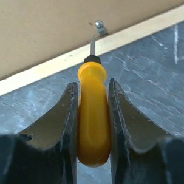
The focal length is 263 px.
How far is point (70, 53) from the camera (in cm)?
27.8
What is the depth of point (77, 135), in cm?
7.6
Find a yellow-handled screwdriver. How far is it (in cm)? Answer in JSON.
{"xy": [93, 121], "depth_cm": 9.0}
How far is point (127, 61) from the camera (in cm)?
29.0
